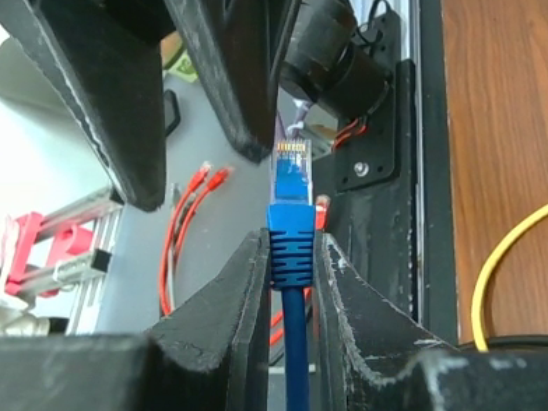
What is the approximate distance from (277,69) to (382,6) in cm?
46.5

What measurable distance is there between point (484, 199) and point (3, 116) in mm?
2267

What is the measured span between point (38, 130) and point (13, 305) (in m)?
1.55

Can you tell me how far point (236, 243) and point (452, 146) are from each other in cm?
26.2

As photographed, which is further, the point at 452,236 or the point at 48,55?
the point at 452,236

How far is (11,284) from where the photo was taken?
3.145ft

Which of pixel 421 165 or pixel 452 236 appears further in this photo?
pixel 421 165

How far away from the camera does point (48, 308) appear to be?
3.545ft

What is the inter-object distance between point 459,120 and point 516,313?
0.565ft

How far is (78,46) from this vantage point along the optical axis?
0.532 feet

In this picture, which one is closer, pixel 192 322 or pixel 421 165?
pixel 192 322

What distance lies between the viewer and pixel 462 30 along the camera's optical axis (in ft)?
1.62

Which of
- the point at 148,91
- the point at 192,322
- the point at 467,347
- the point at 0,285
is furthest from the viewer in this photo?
the point at 0,285

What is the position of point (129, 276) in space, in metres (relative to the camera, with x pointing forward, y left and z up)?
(0.754, 0.193, -0.094)

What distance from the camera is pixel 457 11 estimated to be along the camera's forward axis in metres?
0.51

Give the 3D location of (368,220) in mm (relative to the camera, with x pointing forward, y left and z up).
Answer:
(488, -84, -13)

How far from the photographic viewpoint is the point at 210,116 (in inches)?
29.82

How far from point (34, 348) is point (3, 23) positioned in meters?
0.15

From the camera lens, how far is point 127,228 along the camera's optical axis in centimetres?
81.2

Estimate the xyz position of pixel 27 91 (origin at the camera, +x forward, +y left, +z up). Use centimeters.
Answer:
(226.0, 100.8, 46.8)

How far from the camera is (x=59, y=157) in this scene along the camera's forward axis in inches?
93.96

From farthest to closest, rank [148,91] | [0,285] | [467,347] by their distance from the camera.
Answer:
[0,285]
[467,347]
[148,91]

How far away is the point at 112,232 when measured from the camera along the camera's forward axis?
84.0 centimetres
